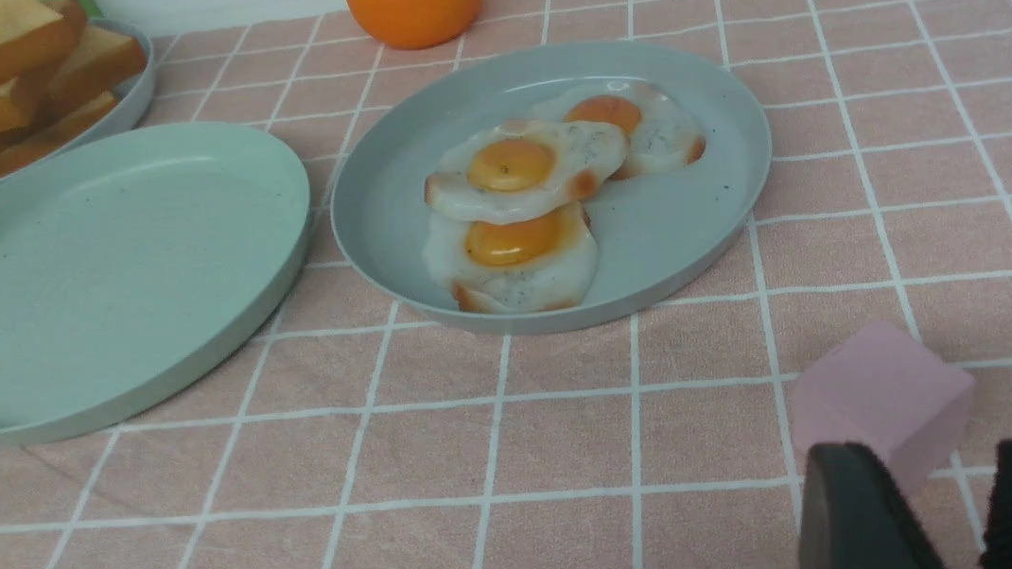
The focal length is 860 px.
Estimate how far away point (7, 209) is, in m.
0.409
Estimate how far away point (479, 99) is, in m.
0.427
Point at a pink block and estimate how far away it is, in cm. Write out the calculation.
Pixel: (882, 398)
Edge pixels: (806, 370), (962, 436)
Apparent span = √((962 - 806)² + (436 - 370)²) = 169 px
Physical span ≈ 4.9 cm
Depth = focal length · physical span / apparent span = 860 · 4.9 / 169 = 24.9 cm
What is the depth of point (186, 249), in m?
0.384
